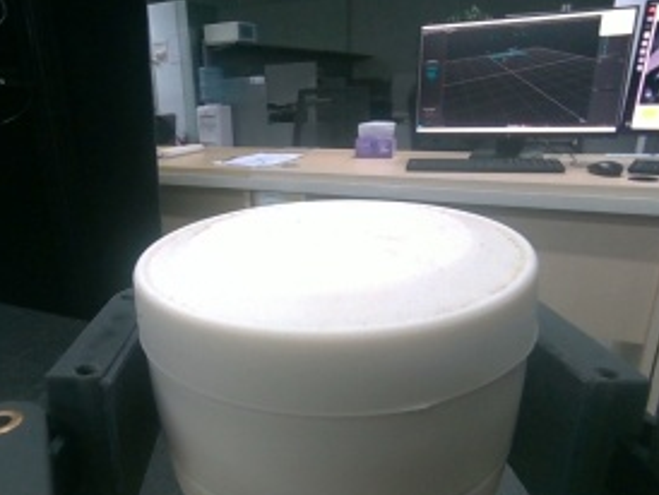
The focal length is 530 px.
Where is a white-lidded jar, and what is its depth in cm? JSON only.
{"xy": [337, 323], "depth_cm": 6.0}
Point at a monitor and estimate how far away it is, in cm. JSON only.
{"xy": [520, 75], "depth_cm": 165.6}
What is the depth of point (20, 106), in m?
1.33
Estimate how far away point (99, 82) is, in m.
1.28
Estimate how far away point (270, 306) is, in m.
0.07
